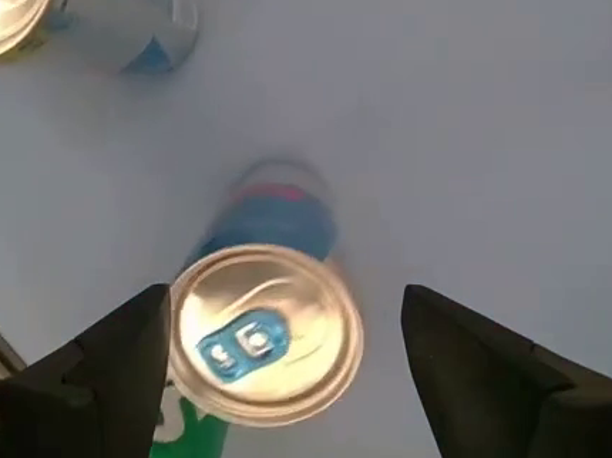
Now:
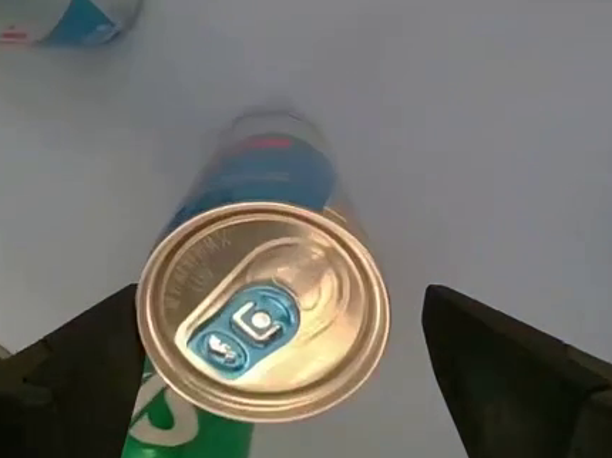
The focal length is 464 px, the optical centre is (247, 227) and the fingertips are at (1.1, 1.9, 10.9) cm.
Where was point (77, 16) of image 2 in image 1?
[147, 56]
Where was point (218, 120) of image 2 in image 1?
[235, 160]
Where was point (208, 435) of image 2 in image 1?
[188, 437]
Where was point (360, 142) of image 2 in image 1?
[360, 199]
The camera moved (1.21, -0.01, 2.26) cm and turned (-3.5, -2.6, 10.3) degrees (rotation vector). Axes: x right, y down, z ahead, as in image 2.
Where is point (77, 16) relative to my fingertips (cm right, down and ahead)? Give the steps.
Match in image 1: (147, 56)
Lens distortion: small
With the camera's turn undone = (147, 56) rotated by (3.5, 2.6, -10.3) degrees = (135, 44)
Shift in x = 135 - 77 = 58 px
Pixels from centre = 135 - 247 = -112 px
Depth = (focal length * move right - pixels from centre * move ahead) / shift = (464 * 1.21 - (-112) * 2.26) / 58 = (561.44 - (-253.12)) / 58 = 814.56 / 58 = 14.0 cm
Right of the camera = (x - centre x) * depth / focal length = (77 - 247) * 14.0 / 464 = -5.1 cm
Down from the camera = (y - centre y) * depth / focal length = (16 - 227) * 14.0 / 464 = -6.4 cm
Offset = (right, down, depth) - fingertips = (-5.1, -6.4, 14.0) - (1.1, 1.9, 10.9) = (-6.2, -8.3, 3.1) cm
If I closed now, would that point be between the fingertips? no
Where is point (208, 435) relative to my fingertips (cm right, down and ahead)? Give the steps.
Match in image 1: (188, 437)
Lens distortion: small
With the camera's turn undone = (188, 437) rotated by (3.5, 2.6, -10.3) degrees = (245, 408)
Shift in x = 245 - 208 = 37 px
Pixels from centre = 245 - 247 = -2 px
Depth = (focal length * move right - pixels from centre * move ahead) / shift = (464 * 1.21 - (-2) * 2.26) / 37 = (561.44 - (-4.52)) / 37 = 565.96 / 37 = 15.3 cm
Right of the camera = (x - centre x) * depth / focal length = (208 - 247) * 15.3 / 464 = -1.3 cm
Down from the camera = (y - centre y) * depth / focal length = (435 - 227) * 15.3 / 464 = 6.9 cm
Offset = (right, down, depth) - fingertips = (-1.3, 6.9, 15.3) - (1.1, 1.9, 10.9) = (-2.4, 5.0, 4.4) cm
If I closed now, would that point be between the fingertips? no
